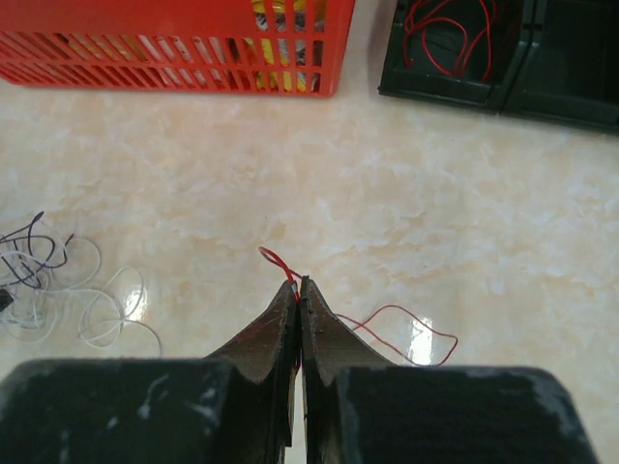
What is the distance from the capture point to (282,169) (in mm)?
401

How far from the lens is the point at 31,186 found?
41.6 cm

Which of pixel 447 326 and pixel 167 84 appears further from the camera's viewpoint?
pixel 167 84

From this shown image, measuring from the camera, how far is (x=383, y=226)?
0.38 m

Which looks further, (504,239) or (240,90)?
(240,90)

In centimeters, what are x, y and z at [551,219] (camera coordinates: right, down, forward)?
(24.1, -1.5, 37.3)

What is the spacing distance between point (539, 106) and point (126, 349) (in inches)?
18.45

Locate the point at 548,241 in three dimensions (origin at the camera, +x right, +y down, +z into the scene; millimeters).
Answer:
(235, 6, 369)

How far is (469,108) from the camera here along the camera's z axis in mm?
387

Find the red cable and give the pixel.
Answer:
(277, 261)

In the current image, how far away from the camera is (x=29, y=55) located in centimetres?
36.8

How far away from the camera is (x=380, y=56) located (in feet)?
1.38

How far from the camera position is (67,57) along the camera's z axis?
1.203 ft

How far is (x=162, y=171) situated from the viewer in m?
0.41

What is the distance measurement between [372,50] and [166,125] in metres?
0.24

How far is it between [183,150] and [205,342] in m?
0.21

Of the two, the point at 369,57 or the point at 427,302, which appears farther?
the point at 369,57

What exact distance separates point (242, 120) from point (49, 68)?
0.659ft
